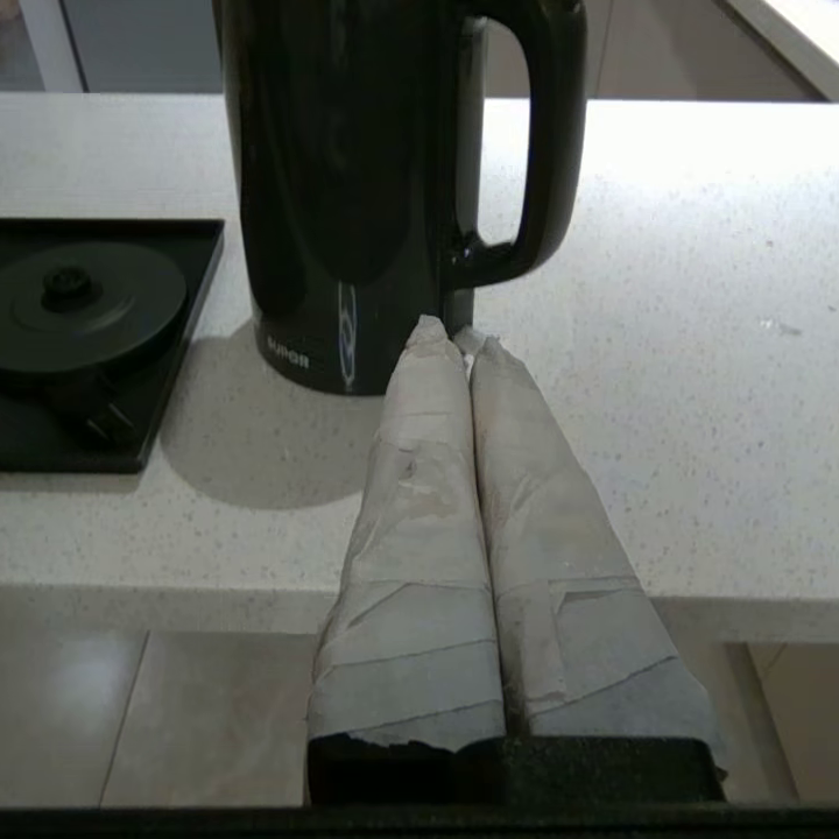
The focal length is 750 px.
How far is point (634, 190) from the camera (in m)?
0.61
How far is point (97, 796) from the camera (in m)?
1.09
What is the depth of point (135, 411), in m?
0.41
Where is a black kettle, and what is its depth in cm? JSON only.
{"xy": [349, 71], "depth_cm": 31.5}
